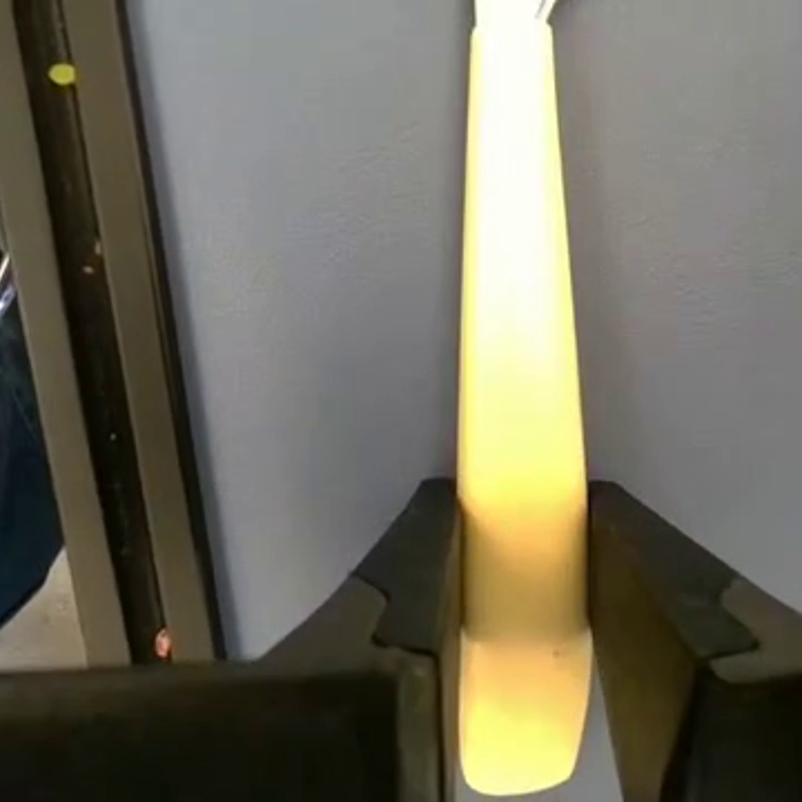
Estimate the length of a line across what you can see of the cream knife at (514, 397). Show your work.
Physical size: about 1.7 cm
Edges: (456, 398), (579, 396)
Apparent size = sqrt((579 - 456)^2 + (398 - 396)^2) = 123 px
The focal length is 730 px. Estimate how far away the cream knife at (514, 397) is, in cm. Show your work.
Distance from the camera = focal length * physical size / apparent size = 730 * 1.7 / 123 = 10.1 cm
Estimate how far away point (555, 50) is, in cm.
9.4
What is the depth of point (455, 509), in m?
0.09
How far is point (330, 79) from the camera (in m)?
0.09
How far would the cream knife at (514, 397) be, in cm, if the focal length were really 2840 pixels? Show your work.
Distance from the camera = focal length * physical size / apparent size = 2840 * 1.7 / 123 = 39.3 cm
